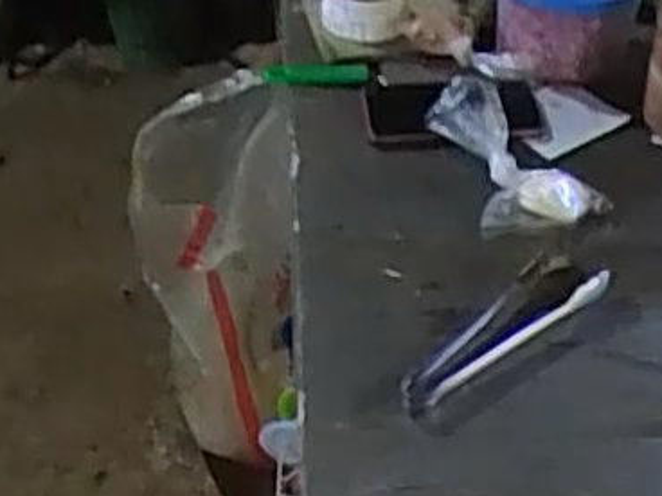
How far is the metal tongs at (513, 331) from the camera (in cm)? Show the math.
Edge pixels: (405, 406), (609, 269)
Physical span ≈ 18.6 cm
Span in pixels = √((609 - 405)² + (406 - 269)²) = 246 px
Focal length ≈ 1100 px
Depth = focal length × physical span / span in pixels = 1100 × 18.6 / 246 = 83.2 cm
